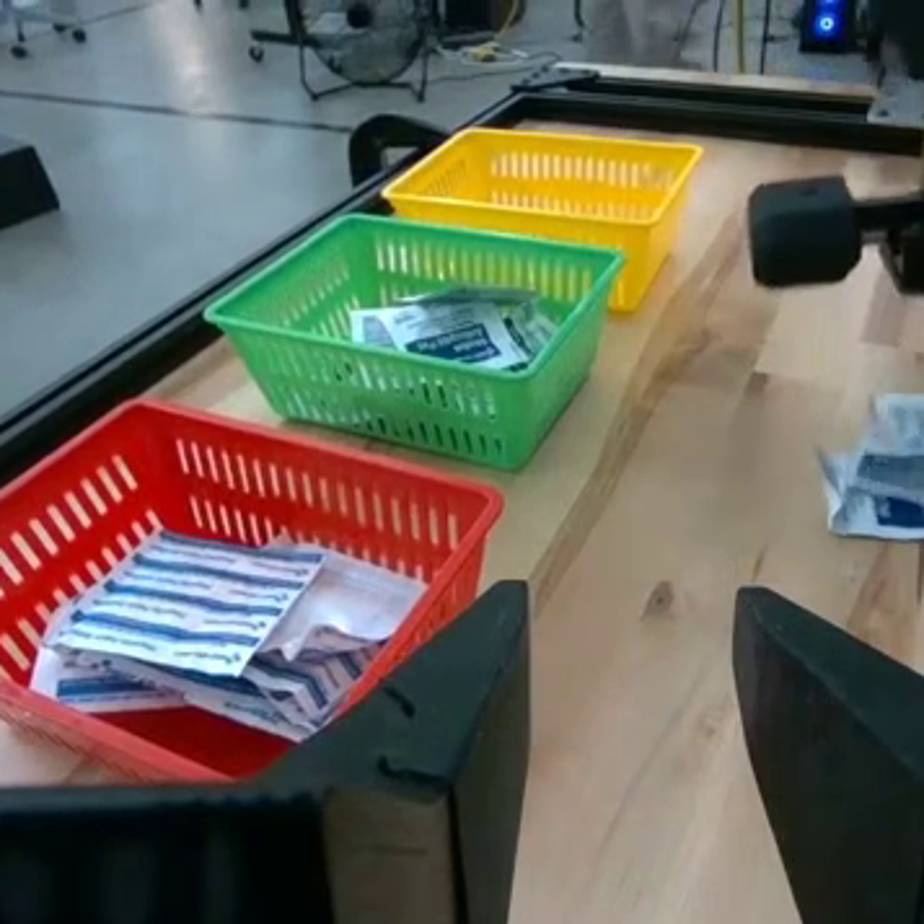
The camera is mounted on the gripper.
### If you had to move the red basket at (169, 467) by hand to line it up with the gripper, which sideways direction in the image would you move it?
right

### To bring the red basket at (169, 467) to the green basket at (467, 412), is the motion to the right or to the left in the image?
right

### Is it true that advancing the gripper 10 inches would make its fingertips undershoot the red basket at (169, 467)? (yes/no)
no

